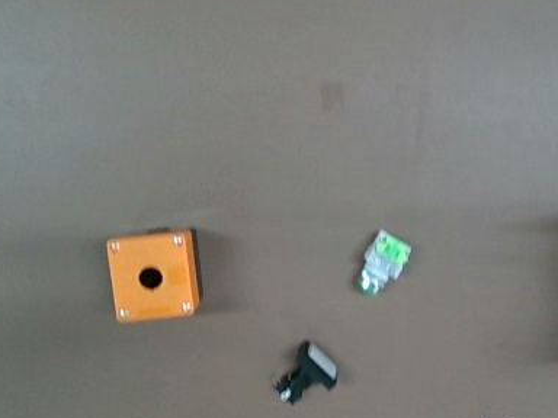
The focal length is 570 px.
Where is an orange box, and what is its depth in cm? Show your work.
Pixel: (156, 264)
Edges: (150, 232), (160, 317)
Size in the image = sqrt((160 - 150)^2 + (317 - 232)^2) = 86 px
Real size: about 8.0 cm
Distance = focal length * real size / size in the image = 570 * 8.0 / 86 = 53.0 cm
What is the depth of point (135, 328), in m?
0.587
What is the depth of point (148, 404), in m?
0.597
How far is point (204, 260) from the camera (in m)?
0.586
